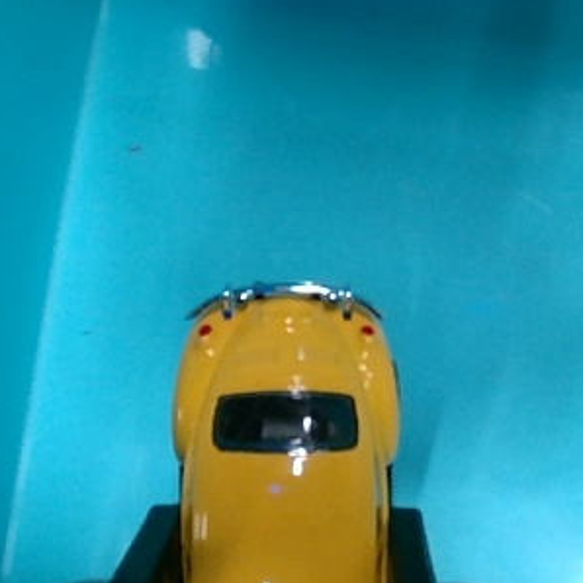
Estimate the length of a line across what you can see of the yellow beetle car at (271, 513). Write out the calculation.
True size: about 3.7 cm
Endpoints: (182, 513), (388, 513)
Size in the image = 388 - 182 = 206 px
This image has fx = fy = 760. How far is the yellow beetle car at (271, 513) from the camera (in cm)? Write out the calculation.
Depth = focal length * true size / size in the image = 760 * 3.7 / 206 = 13.7 cm
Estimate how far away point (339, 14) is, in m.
0.175
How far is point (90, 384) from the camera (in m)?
0.189
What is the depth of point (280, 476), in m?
0.131
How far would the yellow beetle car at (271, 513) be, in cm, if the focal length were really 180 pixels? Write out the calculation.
Depth = focal length * true size / size in the image = 180 * 3.7 / 206 = 3.2 cm
